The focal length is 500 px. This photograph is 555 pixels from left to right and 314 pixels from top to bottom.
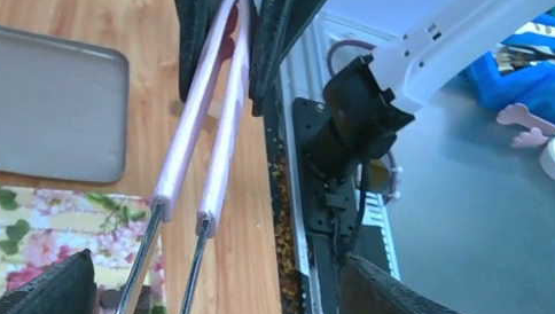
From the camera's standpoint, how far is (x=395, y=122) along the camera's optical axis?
519mm

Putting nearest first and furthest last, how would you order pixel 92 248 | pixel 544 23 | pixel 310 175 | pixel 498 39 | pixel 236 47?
1. pixel 236 47
2. pixel 92 248
3. pixel 498 39
4. pixel 310 175
5. pixel 544 23

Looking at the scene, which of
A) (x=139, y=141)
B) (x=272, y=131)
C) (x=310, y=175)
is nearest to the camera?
(x=139, y=141)

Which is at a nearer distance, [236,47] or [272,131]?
[236,47]

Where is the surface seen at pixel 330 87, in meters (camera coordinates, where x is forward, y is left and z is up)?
(0.549, -0.055, 0.073)

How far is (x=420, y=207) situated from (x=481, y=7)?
0.925ft

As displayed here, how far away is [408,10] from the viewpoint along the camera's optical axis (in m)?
0.851

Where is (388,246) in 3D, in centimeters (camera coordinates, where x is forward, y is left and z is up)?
(60.1, -13.0, -10.8)

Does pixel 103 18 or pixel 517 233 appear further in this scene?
pixel 517 233

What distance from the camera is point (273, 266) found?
51.5 cm

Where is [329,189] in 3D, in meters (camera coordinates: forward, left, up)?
(0.602, -0.060, -0.040)

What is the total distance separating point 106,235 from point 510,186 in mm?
612

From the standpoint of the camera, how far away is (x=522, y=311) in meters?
0.640

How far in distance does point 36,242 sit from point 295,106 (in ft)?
1.211

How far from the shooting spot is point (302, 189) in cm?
58.9

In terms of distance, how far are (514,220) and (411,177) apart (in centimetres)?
17.5

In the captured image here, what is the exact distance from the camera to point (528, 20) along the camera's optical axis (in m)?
0.454

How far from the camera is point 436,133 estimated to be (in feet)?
2.548

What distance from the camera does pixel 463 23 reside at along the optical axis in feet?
1.544

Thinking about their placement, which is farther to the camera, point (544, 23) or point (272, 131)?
point (544, 23)

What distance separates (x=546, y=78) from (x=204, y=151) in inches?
22.56

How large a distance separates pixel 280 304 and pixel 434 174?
0.324m

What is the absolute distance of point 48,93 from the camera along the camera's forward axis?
51.1 centimetres
